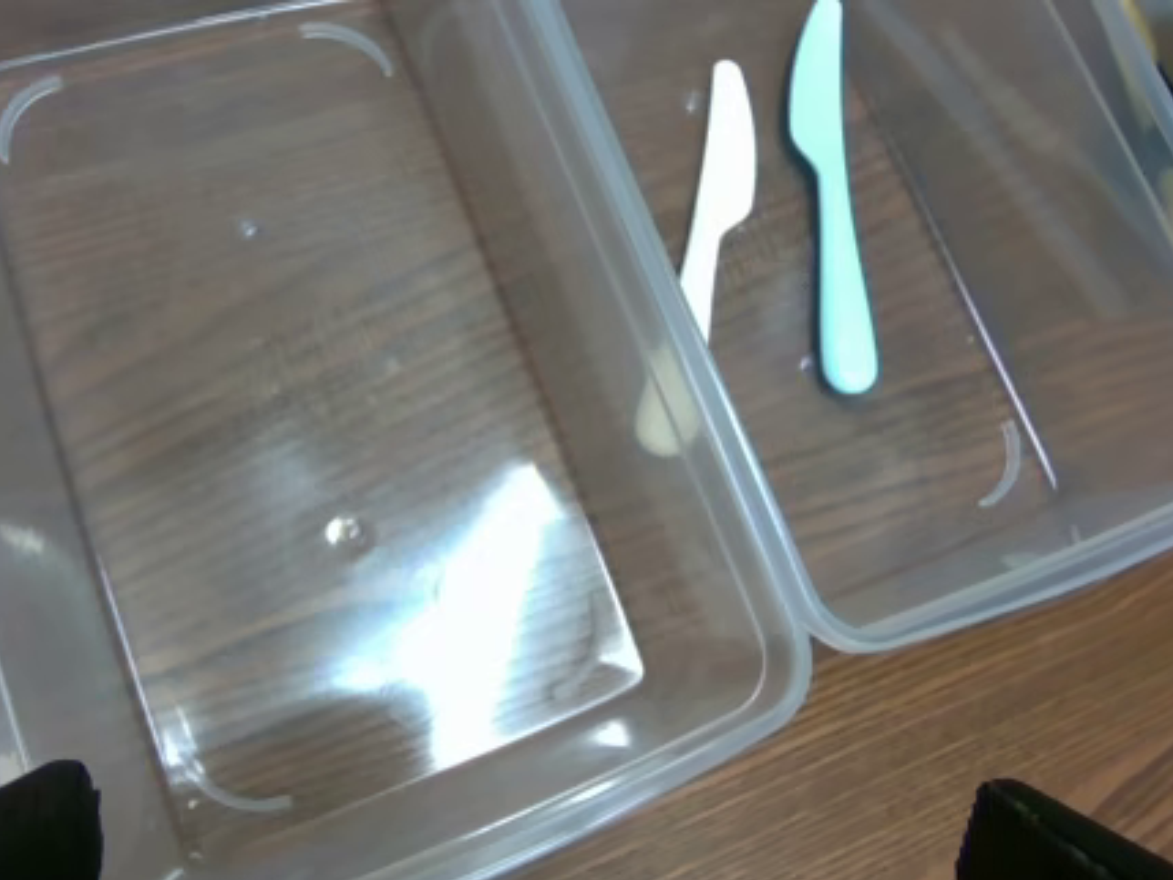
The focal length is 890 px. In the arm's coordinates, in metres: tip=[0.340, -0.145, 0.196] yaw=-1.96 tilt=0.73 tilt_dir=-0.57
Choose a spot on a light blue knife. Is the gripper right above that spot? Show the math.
Light blue knife: pixel (816, 86)
Spot straight below the gripper: (432, 751)
Gap right in the image: about 0.145 m
Gap up in the image: about 0.267 m
Image right, in the arm's axes = (cos(yaw), sin(yaw)) = (cos(-1.96), sin(-1.96)) = (-0.379, -0.925)
Image up, in the arm's axes = (-sin(yaw), cos(yaw)) = (0.925, -0.379)
Move = gap right * image right + gap up * image up = 0.145 * (-0.379, -0.925) + 0.267 * (0.925, -0.379) = (0.192, -0.235) m
New position = tip + move = (0.340, -0.145) + (0.192, -0.235) = (0.532, -0.380) m
Distance to move = sqrt(0.192^2 + (-0.235)^2) = 0.303 m
Lined up (within 0.02 m)? 0.303 >= 0.02, so no
